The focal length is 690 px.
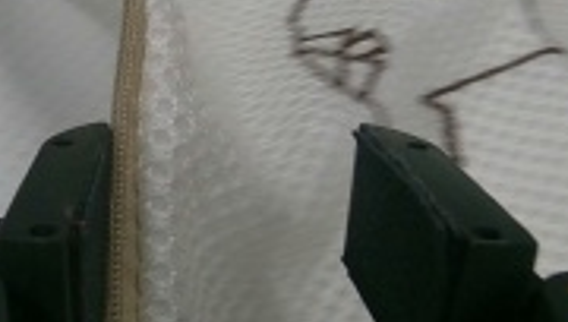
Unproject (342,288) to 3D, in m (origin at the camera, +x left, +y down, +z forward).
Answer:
(-0.009, 0.020, 0.110)

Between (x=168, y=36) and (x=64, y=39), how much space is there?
2.2 centimetres

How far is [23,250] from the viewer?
69mm

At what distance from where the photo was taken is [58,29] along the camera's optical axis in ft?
0.437

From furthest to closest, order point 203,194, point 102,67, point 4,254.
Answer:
point 102,67 → point 203,194 → point 4,254

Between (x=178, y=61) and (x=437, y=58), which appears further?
(x=437, y=58)

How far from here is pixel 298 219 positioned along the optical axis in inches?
4.57

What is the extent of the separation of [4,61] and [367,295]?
3.24 inches

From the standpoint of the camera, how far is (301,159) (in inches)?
4.89

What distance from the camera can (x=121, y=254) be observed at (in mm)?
91

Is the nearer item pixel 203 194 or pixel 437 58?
pixel 203 194

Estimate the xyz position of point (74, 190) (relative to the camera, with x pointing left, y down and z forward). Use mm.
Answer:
(25, 4, 79)

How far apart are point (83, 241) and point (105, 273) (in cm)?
1.5

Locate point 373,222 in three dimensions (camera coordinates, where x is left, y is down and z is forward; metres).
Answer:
(-0.012, 0.008, 0.096)

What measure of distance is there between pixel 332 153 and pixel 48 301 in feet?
0.225

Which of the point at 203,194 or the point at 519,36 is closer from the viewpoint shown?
the point at 203,194

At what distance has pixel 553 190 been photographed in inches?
5.42

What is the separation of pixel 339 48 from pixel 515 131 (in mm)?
38

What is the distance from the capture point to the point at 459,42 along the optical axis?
158mm

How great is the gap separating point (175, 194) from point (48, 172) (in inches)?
0.80

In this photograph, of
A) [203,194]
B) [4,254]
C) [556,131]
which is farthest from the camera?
[556,131]

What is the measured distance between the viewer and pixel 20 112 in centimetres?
12.1

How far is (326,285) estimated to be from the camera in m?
0.110
